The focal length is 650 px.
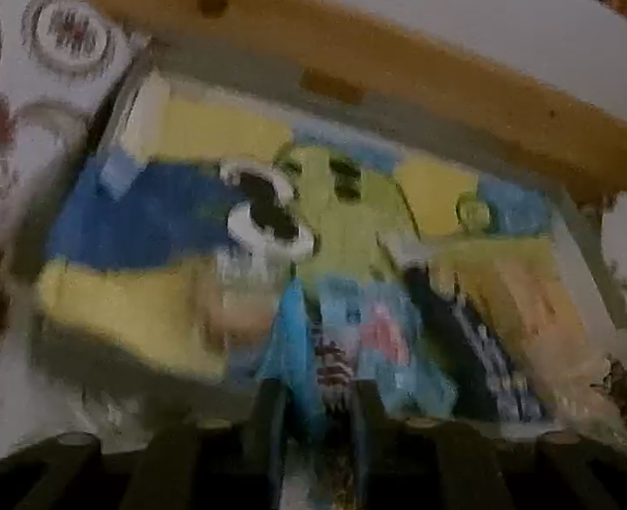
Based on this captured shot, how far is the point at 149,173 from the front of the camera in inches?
14.99

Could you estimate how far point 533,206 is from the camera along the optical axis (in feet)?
1.677

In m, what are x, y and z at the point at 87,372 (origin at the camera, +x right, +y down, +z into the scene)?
(-0.099, 0.052, 0.265)

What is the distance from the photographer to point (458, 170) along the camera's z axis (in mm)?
501

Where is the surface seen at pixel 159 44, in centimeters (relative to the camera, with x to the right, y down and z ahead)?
(-11.1, -15.1, 43.5)

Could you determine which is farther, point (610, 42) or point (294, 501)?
point (610, 42)

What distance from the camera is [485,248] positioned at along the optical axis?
46.3cm

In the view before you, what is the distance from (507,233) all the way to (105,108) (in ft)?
1.021

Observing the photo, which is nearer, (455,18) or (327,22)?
(327,22)

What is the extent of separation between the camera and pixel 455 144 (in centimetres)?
50.6

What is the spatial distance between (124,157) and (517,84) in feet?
1.022

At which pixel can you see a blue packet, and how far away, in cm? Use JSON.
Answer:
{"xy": [357, 333], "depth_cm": 33.4}

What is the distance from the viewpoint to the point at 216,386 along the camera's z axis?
269mm

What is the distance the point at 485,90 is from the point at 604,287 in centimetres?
18.0

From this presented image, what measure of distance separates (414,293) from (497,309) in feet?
0.175

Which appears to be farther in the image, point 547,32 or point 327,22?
point 547,32

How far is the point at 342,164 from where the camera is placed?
18.25 inches

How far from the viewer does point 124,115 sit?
38.1 cm

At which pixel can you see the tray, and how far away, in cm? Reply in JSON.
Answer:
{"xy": [442, 224], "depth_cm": 46.3}
